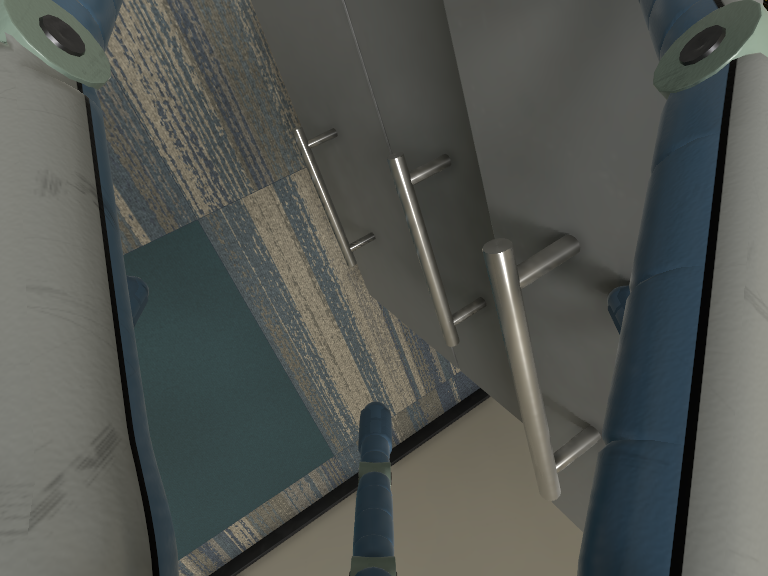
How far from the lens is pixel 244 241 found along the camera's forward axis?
669 millimetres

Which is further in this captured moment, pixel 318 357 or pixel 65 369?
pixel 318 357

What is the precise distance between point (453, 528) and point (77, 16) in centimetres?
86.0

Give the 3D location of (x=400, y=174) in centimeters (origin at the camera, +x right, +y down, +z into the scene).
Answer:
(1.1, -7.6, 32.2)

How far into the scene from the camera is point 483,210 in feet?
1.097

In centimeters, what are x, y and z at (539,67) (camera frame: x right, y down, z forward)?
(5.7, -8.1, 17.7)

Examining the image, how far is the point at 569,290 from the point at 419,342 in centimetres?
66.6

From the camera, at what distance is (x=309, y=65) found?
1.573 feet

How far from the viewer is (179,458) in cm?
74.4

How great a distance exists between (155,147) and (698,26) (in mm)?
617

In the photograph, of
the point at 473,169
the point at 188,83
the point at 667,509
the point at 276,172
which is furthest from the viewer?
the point at 276,172

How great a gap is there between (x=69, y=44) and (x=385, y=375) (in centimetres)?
83.9

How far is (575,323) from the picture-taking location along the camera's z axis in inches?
9.43

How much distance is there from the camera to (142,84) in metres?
0.550

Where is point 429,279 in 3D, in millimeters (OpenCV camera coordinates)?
(35, -6, 368)

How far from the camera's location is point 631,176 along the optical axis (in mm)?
166

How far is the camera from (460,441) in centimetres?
92.8

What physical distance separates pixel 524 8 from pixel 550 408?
0.767ft

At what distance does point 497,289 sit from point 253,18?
1.768 feet

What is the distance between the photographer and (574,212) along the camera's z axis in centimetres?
20.0

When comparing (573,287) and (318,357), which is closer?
(573,287)

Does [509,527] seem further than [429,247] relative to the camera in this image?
Yes

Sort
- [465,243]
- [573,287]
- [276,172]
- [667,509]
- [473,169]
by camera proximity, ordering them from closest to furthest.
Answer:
1. [667,509]
2. [573,287]
3. [473,169]
4. [465,243]
5. [276,172]
